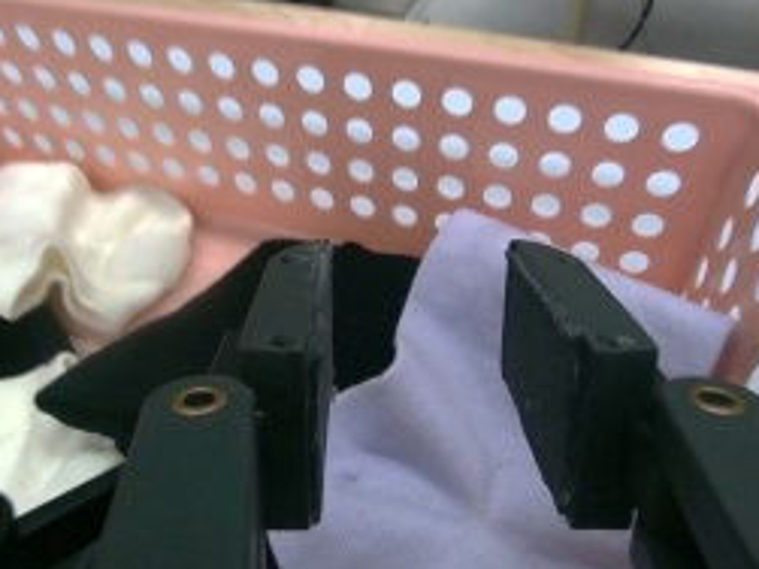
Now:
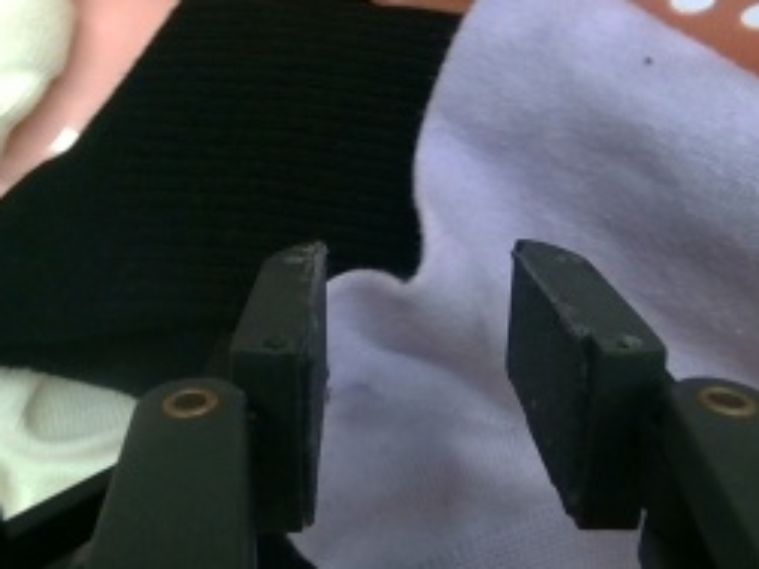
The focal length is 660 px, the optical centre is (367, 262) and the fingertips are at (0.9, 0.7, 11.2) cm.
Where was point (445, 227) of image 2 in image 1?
[414, 361]
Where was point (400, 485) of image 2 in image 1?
[374, 543]
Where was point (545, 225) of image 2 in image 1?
[485, 370]
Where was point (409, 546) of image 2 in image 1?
out of view
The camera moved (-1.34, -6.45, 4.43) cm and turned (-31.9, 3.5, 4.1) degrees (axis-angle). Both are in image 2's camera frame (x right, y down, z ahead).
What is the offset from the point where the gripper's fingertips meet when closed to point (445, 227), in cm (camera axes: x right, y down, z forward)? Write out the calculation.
In image 1: (414, 361)
Lens distortion: small
With the camera's turn undone = (414, 361) rotated by (31.9, -3.5, -4.1) degrees = (368, -25)
Disparity in y = -25 - 227 = -252 px
Pixels from centre = -25 - 262 = -287 px
Depth = (focal length * move down - pixels from centre * move ahead) / disparity = (660 * (-6.45) - (-287) * 4.43) / (-252) = (-4257 - (-1271.41)) / (-252) = -2985.59 / (-252) = 11.8 cm
Right of the camera = (x - centre x) * depth / focal length = (445 - 367) * 11.8 / 660 = 1.4 cm
Down from the camera = (y - centre y) * depth / focal length = (227 - 262) * 11.8 / 660 = -0.6 cm
From the fingertips = (right, down, depth) - fingertips = (1.4, -0.6, 11.8) - (0.9, 0.7, 11.2) = (0.5, -1.3, 0.6) cm
Is that point where the fingertips would close? maybe
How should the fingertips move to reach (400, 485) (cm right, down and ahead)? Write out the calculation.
In image 1: (374, 543)
Lens distortion: small
With the camera's turn undone = (374, 543) rotated by (31.9, -3.5, -4.1) degrees = (339, 160)
Disparity in y = 160 - 485 = -325 px
Pixels from centre = 160 - 262 = -102 px
Depth = (focal length * move down - pixels from centre * move ahead) / disparity = (660 * (-6.45) - (-102) * 4.43) / (-325) = (-4257 - (-451.86)) / (-325) = -3805.14 / (-325) = 11.7 cm
Right of the camera = (x - centre x) * depth / focal length = (400 - 367) * 11.7 / 660 = 0.6 cm
Down from the camera = (y - centre y) * depth / focal length = (485 - 262) * 11.7 / 660 = 4.0 cm
From the fingertips = (right, down, depth) - fingertips = (0.6, 4.0, 11.7) - (0.9, 0.7, 11.2) = (-0.3, 3.3, 0.5) cm
Is that point where the fingertips would close? no
